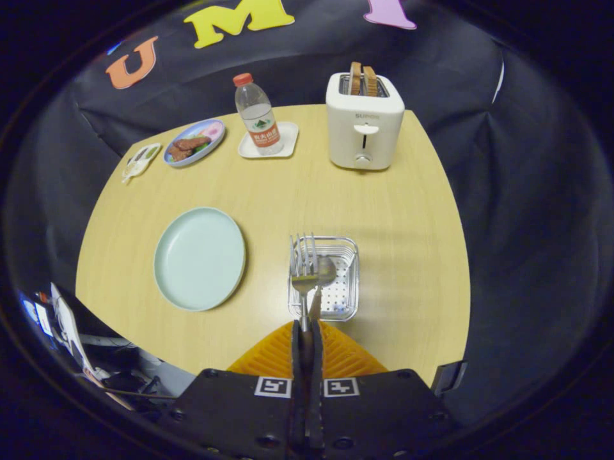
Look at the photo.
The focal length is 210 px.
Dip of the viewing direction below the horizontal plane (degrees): 66
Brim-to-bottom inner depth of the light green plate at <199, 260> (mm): 21
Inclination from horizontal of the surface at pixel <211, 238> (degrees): 3
